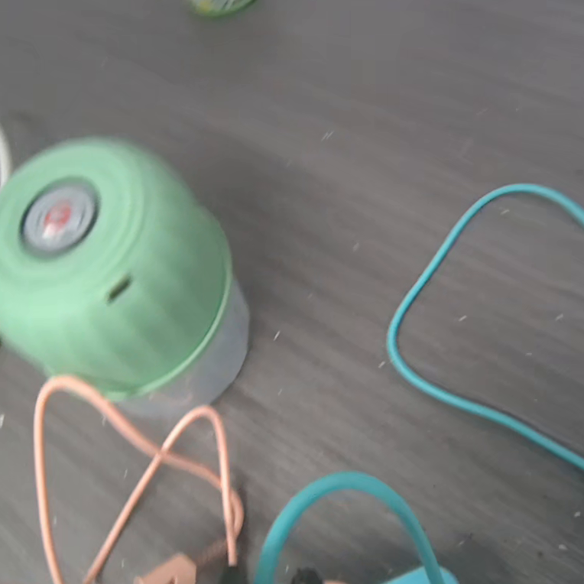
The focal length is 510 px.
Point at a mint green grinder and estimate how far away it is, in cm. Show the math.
Pixel: (105, 277)
Endpoints: (55, 374), (184, 184)
Span in pixels = sqrt((184 - 55)**2 + (374 - 184)**2) = 230 px
Real span ~ 7.8 cm
Distance = focal length * real span / span in pixels = 510 * 7.8 / 230 = 17.3 cm
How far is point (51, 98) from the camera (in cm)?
36.7
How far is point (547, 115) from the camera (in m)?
0.291
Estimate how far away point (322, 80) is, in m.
0.330
